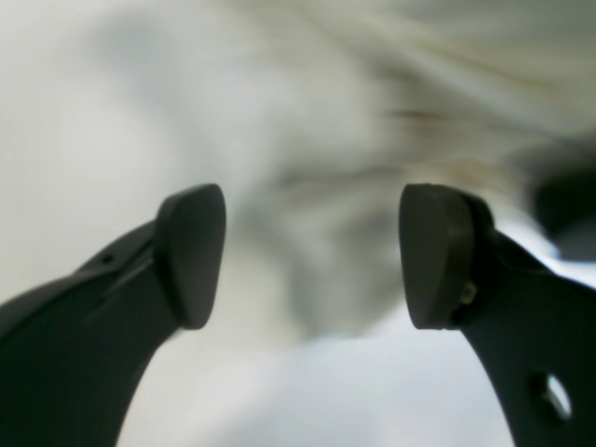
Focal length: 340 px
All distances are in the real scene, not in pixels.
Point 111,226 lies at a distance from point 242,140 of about 54 mm.
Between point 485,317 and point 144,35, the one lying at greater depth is point 144,35.
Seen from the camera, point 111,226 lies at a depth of 118 mm.
